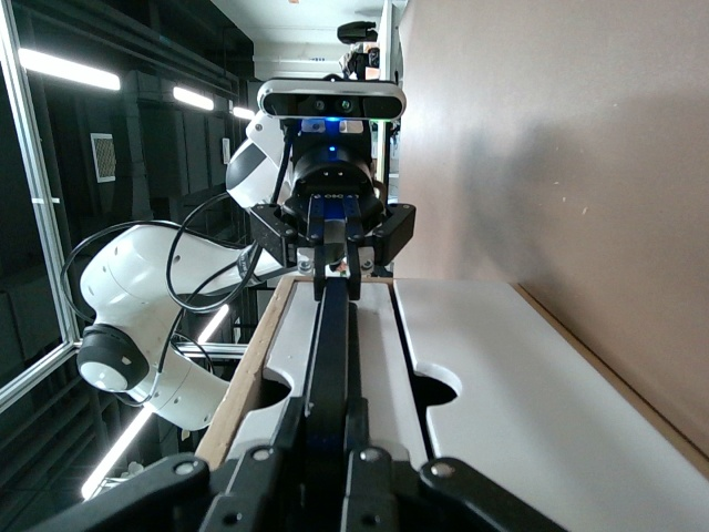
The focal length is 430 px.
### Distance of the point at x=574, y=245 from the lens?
About 27.7 centimeters

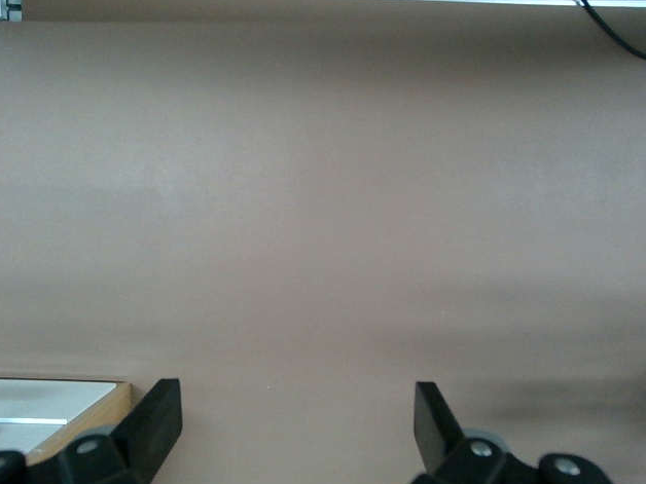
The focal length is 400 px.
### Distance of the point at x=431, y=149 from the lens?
About 51.3 centimeters

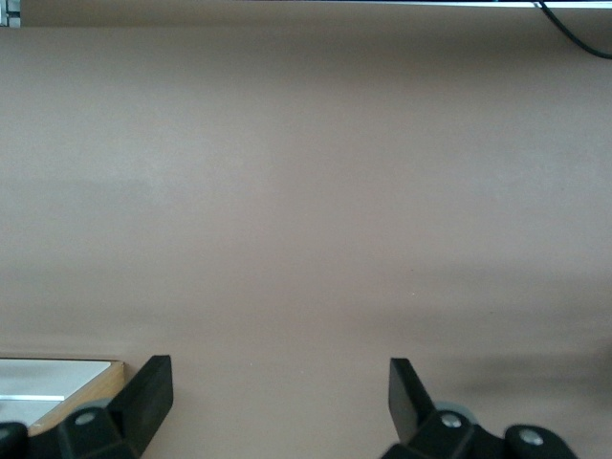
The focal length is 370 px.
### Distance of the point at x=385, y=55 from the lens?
About 50.7 centimeters

